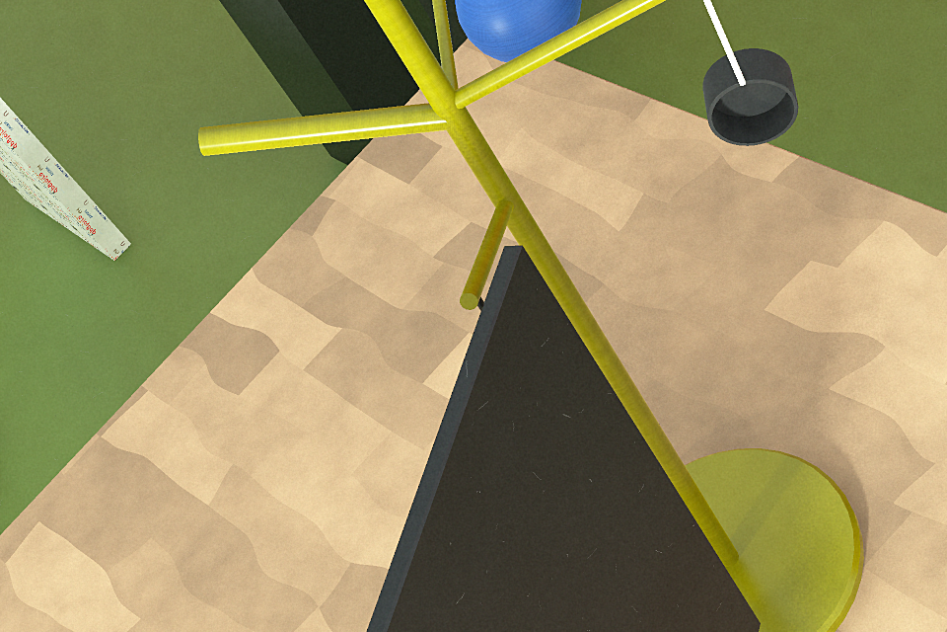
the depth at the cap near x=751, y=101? ~75.1 centimeters
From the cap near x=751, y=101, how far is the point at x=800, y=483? ~34.5 centimeters
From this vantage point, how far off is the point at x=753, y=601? ~99.0 centimeters
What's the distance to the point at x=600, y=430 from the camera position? ~71.3 centimeters
